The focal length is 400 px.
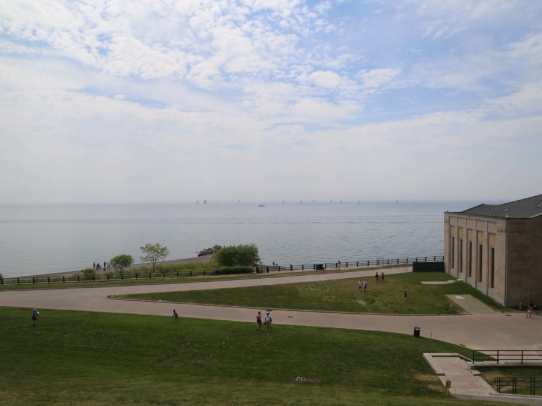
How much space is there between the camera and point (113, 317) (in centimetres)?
2805

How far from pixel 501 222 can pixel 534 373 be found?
61.1 ft

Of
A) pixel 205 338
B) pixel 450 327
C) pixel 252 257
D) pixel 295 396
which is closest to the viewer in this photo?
pixel 295 396

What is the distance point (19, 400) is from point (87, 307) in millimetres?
17955

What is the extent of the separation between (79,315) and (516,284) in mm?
36467

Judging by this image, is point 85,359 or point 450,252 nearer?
point 85,359

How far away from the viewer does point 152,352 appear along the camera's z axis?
74.3 ft

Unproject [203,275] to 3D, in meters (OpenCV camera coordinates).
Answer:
(-8.53, 9.24, 50.47)

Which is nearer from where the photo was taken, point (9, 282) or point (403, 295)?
point (403, 295)

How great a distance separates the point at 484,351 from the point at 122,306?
26048 mm

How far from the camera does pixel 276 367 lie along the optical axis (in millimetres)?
21104

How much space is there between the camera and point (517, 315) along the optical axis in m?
33.1

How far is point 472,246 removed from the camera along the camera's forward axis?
43.8 meters

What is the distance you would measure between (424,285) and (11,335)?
38226mm

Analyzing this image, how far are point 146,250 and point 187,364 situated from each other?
2082 inches

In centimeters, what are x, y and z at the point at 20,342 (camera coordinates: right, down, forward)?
(-1467, 820, 2346)

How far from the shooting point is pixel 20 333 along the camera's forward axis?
81.2 feet

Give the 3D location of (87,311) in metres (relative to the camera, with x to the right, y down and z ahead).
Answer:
(-13.65, 8.10, 29.66)

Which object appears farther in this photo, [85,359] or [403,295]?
[403,295]

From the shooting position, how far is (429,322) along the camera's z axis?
3044 cm

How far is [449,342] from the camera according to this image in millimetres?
25934

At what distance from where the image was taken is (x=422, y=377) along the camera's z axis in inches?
795

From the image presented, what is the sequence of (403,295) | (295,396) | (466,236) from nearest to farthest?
(295,396), (403,295), (466,236)
